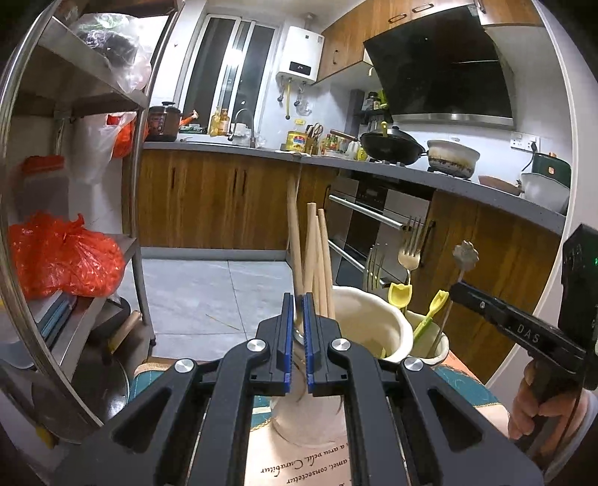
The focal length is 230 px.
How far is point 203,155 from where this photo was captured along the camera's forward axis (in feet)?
4.120

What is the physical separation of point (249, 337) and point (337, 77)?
74.84 inches

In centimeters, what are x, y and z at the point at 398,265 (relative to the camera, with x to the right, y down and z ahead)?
(35.0, 6.6, 72.9)

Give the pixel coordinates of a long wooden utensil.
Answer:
(293,224)

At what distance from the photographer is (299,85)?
5.670 ft

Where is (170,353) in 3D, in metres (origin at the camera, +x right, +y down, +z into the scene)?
(-0.497, 0.427, 0.739)

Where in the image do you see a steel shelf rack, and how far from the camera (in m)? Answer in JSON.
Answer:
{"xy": [133, 187], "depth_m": 0.540}

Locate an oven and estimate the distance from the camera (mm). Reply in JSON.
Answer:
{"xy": [374, 232], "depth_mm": 853}

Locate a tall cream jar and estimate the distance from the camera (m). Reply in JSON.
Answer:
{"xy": [374, 318], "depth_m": 0.162}

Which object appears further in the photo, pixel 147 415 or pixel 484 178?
pixel 484 178

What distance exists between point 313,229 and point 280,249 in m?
1.558

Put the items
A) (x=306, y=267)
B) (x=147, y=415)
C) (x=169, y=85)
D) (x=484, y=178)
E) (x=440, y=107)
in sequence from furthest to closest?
(x=169, y=85)
(x=440, y=107)
(x=484, y=178)
(x=306, y=267)
(x=147, y=415)

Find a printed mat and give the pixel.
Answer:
(299, 467)

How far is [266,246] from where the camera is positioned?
65.21 inches

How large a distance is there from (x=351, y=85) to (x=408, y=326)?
2028 millimetres

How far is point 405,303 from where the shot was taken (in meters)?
0.209

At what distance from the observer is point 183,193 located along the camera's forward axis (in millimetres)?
1298

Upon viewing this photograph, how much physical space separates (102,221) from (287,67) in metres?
1.791

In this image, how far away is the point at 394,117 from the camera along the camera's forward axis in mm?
1308

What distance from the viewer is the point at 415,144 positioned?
3.136ft

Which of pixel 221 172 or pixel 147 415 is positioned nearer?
pixel 147 415

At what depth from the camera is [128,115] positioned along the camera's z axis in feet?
1.793
